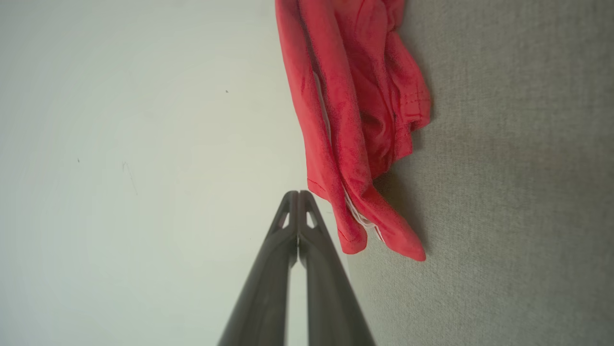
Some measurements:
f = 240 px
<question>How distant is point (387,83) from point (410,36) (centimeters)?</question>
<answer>around 3.8 cm</answer>
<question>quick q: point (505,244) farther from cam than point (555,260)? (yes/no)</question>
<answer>yes</answer>
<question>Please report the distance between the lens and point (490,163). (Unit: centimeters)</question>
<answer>around 12.5 cm</answer>
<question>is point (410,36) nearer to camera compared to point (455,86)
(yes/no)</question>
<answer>no</answer>
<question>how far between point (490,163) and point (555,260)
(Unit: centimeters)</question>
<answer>around 5.2 cm</answer>
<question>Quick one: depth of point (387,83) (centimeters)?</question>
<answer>around 15.6 cm</answer>
